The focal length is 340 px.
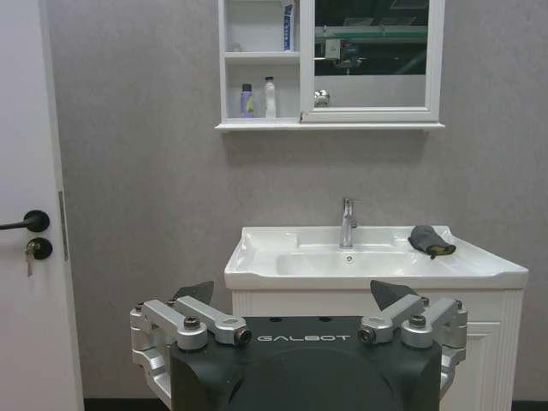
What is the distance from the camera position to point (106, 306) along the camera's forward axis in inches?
52.06

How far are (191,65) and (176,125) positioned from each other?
218 millimetres

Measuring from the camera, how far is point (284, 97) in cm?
119.7

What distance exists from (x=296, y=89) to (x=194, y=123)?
1.267 ft

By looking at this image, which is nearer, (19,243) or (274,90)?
(19,243)

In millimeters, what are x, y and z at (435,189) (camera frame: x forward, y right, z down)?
(1245, 592, -74)

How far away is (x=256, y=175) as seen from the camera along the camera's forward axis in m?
1.250

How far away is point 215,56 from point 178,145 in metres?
0.343

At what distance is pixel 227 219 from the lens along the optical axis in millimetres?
1272

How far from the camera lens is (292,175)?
1248 mm

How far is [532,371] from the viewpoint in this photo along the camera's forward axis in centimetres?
131.9

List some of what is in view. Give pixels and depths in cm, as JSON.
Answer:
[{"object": "white washbasin", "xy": [377, 268], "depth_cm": 113.1}, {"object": "purple bottle", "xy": [247, 102], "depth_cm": 113.9}, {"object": "dark towel", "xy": [430, 241], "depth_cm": 114.2}, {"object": "white bottle", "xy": [270, 96], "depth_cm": 114.8}]

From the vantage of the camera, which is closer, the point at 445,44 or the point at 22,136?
the point at 22,136

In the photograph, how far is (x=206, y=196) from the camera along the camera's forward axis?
1.261m

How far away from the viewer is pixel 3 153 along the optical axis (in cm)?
71.3

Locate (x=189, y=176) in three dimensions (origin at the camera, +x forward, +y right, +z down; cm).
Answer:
(125.1, -31.8, -12.2)

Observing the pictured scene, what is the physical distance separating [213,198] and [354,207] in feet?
1.721

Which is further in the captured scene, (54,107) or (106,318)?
(106,318)
